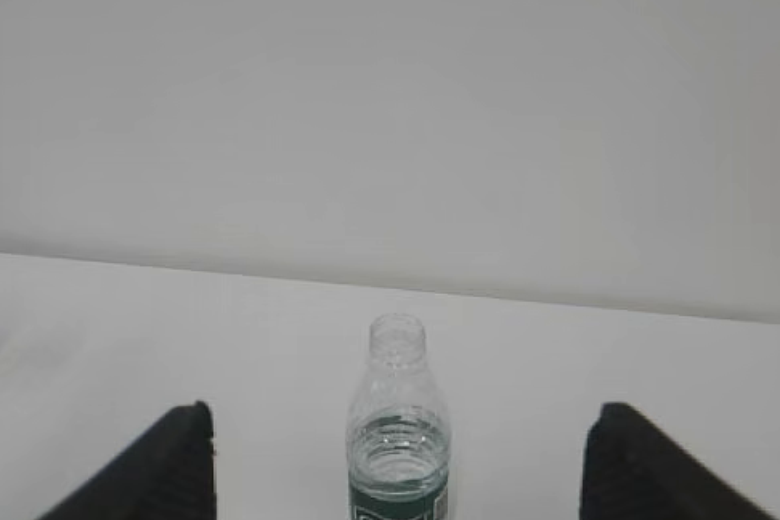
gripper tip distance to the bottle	0.31 metres
